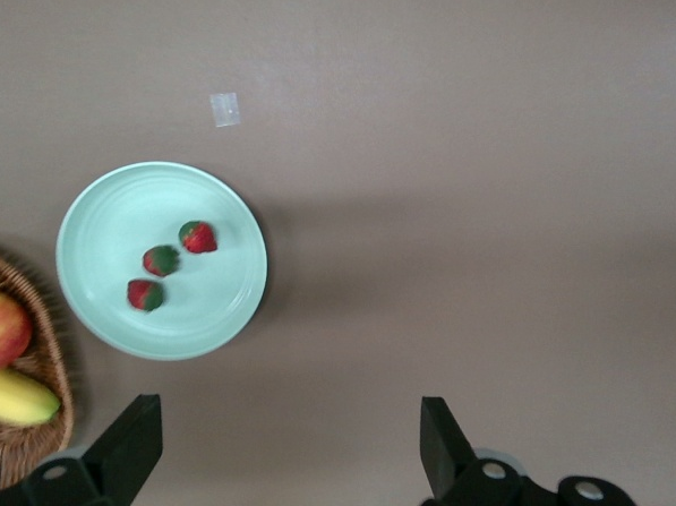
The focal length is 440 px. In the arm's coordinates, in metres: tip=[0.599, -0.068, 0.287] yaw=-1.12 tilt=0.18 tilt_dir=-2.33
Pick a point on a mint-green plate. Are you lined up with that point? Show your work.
Mint-green plate: at (131, 211)
Spot straight below the gripper: (292, 228)
Offset right in the picture ≈ -0.156 m
Offset up in the picture ≈ 0.023 m
Picture right, in the arm's axes = (cos(yaw), sin(yaw)) = (cos(-1.12), sin(-1.12)) = (0.436, -0.900)
Picture up, in the arm's axes = (-sin(yaw), cos(yaw)) = (0.900, 0.436)
Move = offset right × picture right + offset up × picture up = -0.156 × (0.436, -0.900) + 0.023 × (0.900, 0.436) = (-0.047, 0.150) m
New position = tip + move = (0.599, -0.068) + (-0.047, 0.150) = (0.552, 0.082) m
Distance to move = √((-0.047)² + 0.150²) = 0.157 m
Lined up (within 0.02 m)? 0.157 ≥ 0.02, so no
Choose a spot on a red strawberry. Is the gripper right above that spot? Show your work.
Red strawberry: at (195, 234)
Spot straight below the gripper: (292, 228)
Offset right in the picture ≈ -0.092 m
Offset up in the picture ≈ 0.002 m
Picture right, in the arm's axes = (cos(yaw), sin(yaw)) = (cos(-1.12), sin(-1.12)) = (0.436, -0.900)
Picture up, in the arm's axes = (-sin(yaw), cos(yaw)) = (0.900, 0.436)
Move = offset right × picture right + offset up × picture up = -0.092 × (0.436, -0.900) + 0.002 × (0.900, 0.436) = (-0.038, 0.084) m
New position = tip + move = (0.599, -0.068) + (-0.038, 0.084) = (0.561, 0.016) m
Distance to move = √((-0.038)² + 0.084²) = 0.092 m
Lined up (within 0.02 m)? 0.092 ≥ 0.02, so no
